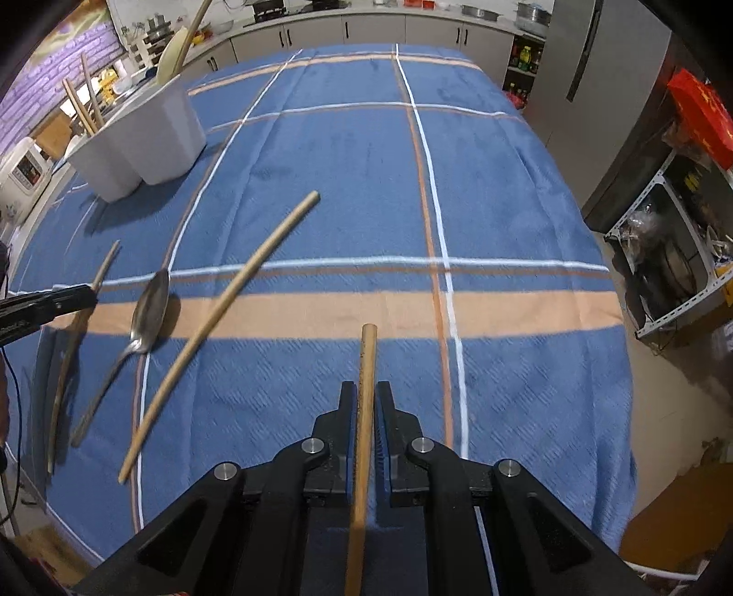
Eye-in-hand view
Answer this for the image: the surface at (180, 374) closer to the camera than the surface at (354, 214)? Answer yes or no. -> yes
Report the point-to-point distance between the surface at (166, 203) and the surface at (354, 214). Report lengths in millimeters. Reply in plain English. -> The surface at (354, 214) lies at a distance from the surface at (166, 203) of about 176 millimetres.
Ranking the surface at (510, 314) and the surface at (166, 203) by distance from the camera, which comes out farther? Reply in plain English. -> Of the surface at (510, 314) and the surface at (166, 203), the one farther from the camera is the surface at (166, 203).
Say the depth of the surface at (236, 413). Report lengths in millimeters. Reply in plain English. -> The estimated depth of the surface at (236, 413) from the camera is 127 millimetres.
